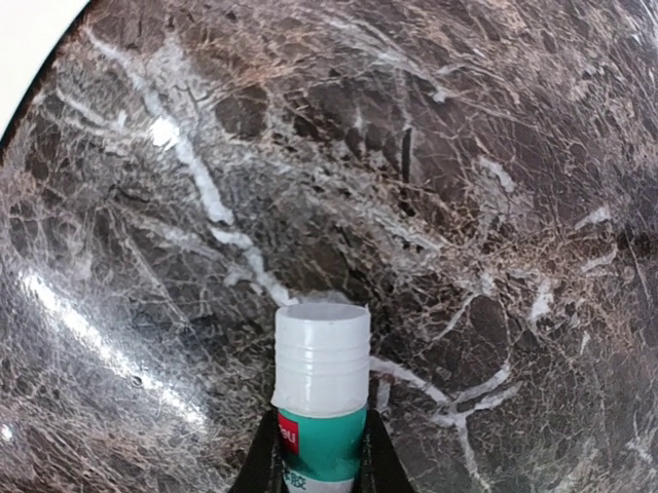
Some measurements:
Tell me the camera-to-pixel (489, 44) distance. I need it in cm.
10.1 cm from the camera.
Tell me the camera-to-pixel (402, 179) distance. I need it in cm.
9.9 cm from the camera.
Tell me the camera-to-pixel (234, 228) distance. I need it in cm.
9.5 cm from the camera.
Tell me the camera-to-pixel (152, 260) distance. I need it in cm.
9.4 cm from the camera.
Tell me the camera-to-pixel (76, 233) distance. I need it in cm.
9.1 cm from the camera.
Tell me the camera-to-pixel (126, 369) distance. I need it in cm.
9.3 cm from the camera.
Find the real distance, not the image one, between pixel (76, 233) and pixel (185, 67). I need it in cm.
About 6.1 cm.
